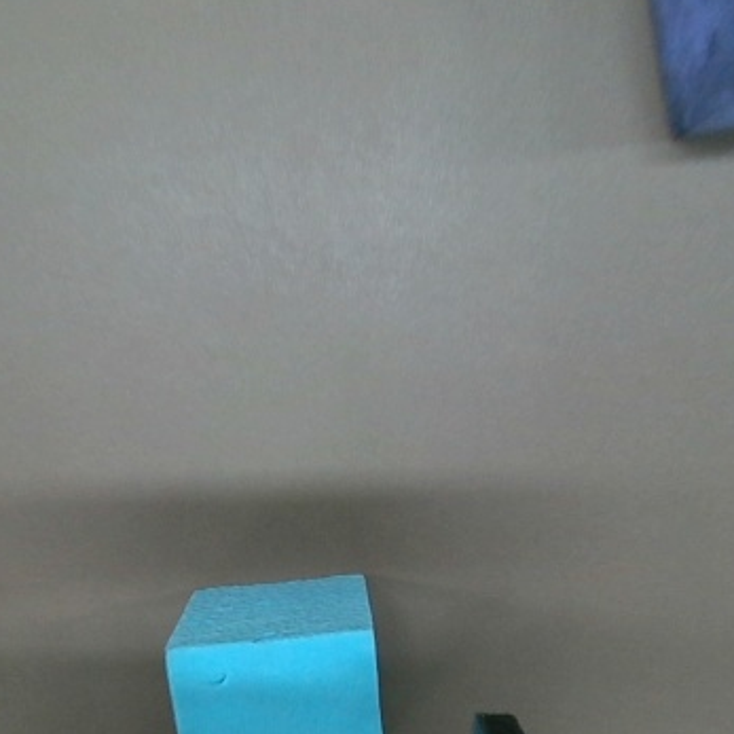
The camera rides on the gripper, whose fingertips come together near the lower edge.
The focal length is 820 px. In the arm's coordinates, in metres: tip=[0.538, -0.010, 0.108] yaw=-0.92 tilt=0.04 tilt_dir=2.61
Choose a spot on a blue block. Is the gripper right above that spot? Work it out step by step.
Blue block: pixel (271, 665)
Where the gripper would land: (257, 617)
Gap right in the image ≈ 0.004 m
Gap up in the image ≈ -0.009 m
Image right, in the arm's axes = (cos(yaw), sin(yaw)) = (cos(-0.92), sin(-0.92)) = (0.606, -0.796)
Image up, in the arm's axes = (-sin(yaw), cos(yaw)) = (0.796, 0.606)
Move = gap right × image right + gap up × image up = 0.004 × (0.606, -0.796) + (-0.009) × (0.796, 0.606) = (-0.005, -0.009) m
Goal = tip + move = (0.538, -0.010) + (-0.005, -0.009) = (0.533, -0.019) m
Length of the move = √((-0.005)² + (-0.009)²) = 0.010 m
Lined up (within 0.02 m)? 0.010 < 0.02, so yes
